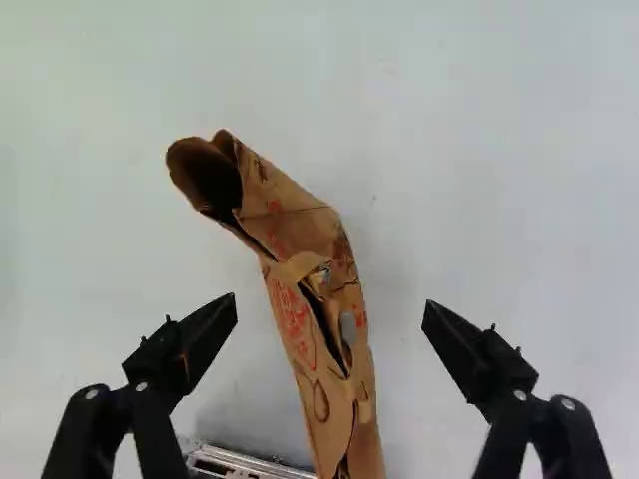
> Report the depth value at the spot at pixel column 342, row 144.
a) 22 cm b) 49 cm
b
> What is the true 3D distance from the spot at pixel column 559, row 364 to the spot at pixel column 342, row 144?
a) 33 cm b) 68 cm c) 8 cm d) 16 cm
b
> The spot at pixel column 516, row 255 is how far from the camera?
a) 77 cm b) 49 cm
b
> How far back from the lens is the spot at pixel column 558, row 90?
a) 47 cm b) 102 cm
a
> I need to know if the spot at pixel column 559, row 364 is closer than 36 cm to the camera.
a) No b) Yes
a
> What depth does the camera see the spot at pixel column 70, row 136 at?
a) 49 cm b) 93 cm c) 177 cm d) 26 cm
a
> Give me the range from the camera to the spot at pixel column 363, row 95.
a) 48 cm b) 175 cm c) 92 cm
a
